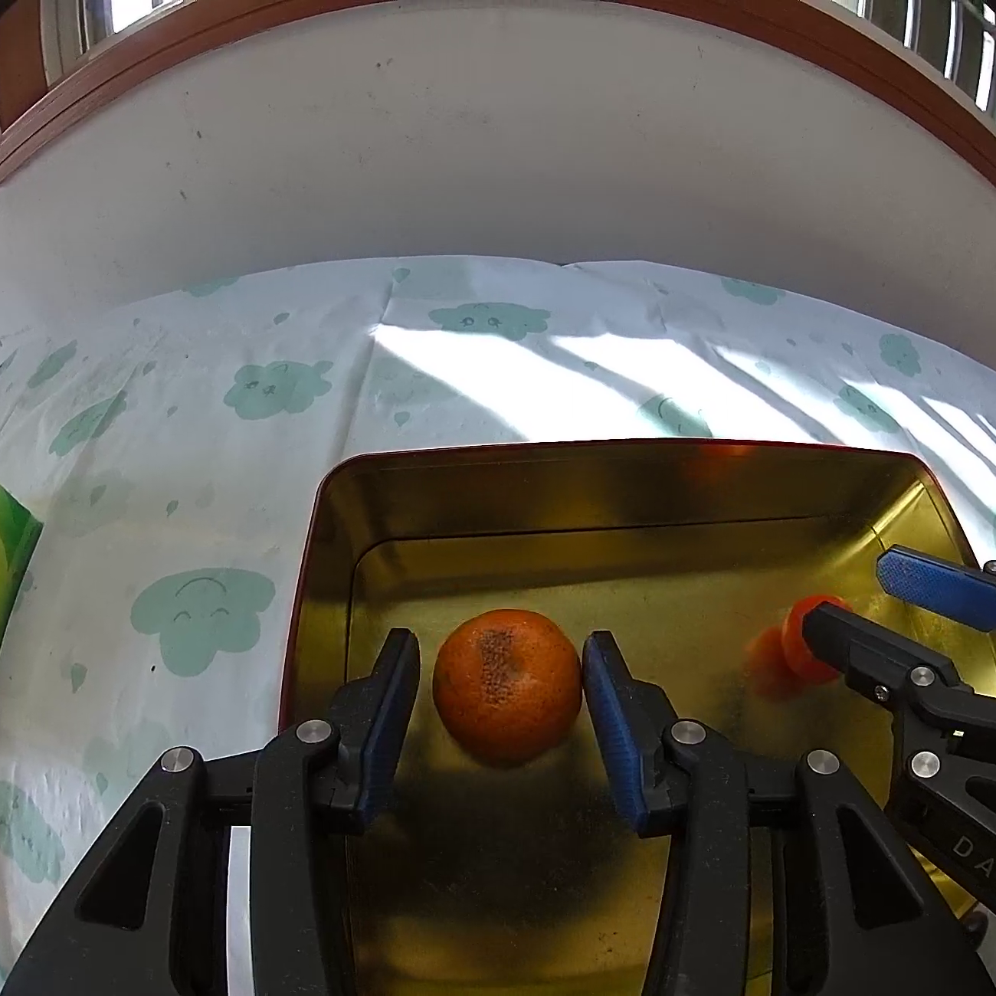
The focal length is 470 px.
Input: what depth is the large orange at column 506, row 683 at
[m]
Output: approx. 0.110 meters
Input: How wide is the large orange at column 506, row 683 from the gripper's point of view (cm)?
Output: approx. 3.9 centimeters
